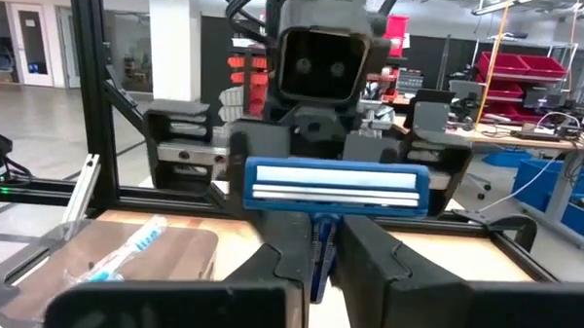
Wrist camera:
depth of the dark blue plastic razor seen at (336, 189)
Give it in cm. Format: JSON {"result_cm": 8.6}
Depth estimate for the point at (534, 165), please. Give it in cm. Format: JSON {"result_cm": 285.6}
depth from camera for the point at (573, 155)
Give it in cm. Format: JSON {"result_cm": 241.7}
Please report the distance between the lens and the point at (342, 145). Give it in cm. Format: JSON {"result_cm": 18.0}
